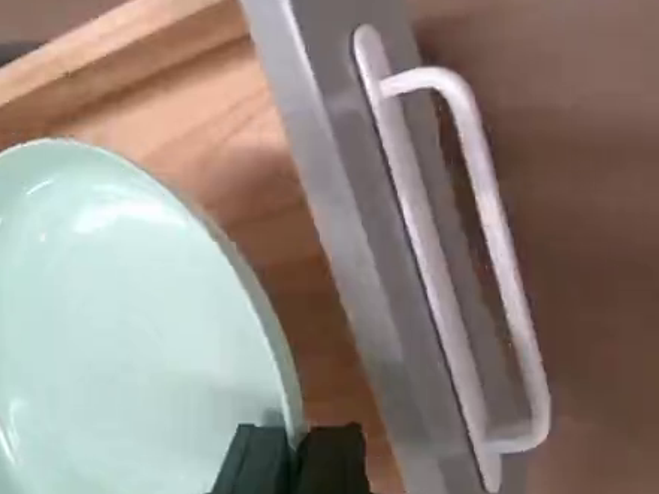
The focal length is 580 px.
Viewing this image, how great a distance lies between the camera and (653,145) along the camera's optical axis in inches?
16.31

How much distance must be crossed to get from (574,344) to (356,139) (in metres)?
0.365

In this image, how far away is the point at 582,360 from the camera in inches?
19.11

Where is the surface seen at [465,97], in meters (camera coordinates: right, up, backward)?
(0.050, 0.055, -0.213)

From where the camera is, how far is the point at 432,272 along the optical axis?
22.8cm

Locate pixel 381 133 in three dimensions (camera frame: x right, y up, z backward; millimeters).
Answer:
(20, 43, -220)

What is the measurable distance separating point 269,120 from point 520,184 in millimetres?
222

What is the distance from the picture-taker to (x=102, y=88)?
1.074 ft

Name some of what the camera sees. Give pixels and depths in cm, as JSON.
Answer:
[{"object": "white handle", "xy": [417, 218], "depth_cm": 22.5}, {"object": "open tray", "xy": [218, 147], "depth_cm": 35.5}]

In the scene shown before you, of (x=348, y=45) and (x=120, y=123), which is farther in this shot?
(x=120, y=123)

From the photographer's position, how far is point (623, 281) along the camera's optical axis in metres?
0.451

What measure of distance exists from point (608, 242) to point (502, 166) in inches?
3.99

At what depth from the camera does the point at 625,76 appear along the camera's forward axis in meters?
0.408

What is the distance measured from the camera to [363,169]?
0.655 feet

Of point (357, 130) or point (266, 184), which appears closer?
point (357, 130)

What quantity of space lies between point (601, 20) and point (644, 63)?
0.043 m

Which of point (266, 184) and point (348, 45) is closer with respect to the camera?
point (348, 45)

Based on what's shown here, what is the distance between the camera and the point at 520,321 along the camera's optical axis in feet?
0.765
